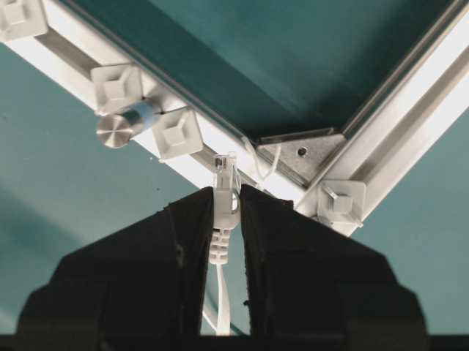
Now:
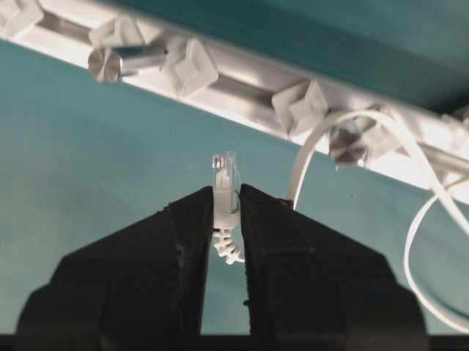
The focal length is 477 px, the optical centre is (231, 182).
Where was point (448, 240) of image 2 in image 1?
[232, 254]
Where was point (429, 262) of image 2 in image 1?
[212, 269]
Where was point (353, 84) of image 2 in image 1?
[184, 86]
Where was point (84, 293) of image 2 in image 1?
on the gripper
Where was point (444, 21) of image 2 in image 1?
[275, 56]
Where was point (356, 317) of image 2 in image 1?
on the gripper
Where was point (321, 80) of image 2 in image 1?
[142, 69]
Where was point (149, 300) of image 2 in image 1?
on the gripper
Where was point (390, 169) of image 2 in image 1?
[185, 171]
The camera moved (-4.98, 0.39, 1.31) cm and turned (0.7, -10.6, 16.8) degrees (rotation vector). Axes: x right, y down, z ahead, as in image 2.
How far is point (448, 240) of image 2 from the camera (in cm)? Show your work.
Match in image 1: (232, 254)
Lens distortion: small
Corrected for the turn = (232, 254) rotated by (-0.7, 10.6, -16.8) degrees = (342, 245)
Disparity in x = 342 − 448 = -106 px
Pixels from centre = 342 − 231 = 111 px
Depth = (focal length × move right − pixels from centre × move ahead) / disparity = (477 × (-4.98) − 111 × 1.31) / (-106) = (-2375.46 − 145.41) / (-106) = -2520.87 / (-106) = 23.8 cm
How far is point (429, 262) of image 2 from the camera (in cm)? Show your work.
Match in image 1: (212, 269)
Lens distortion: small
Corrected for the turn = (212, 269) rotated by (-0.7, 10.6, -16.8) degrees = (327, 265)
Disparity in x = 327 − 429 = -102 px
Pixels from centre = 327 − 231 = 96 px
Depth = (focal length × move right − pixels from centre × move ahead) / disparity = (477 × (-4.98) − 96 × 1.31) / (-102) = (-2375.46 − 125.76) / (-102) = -2501.22 / (-102) = 24.5 cm
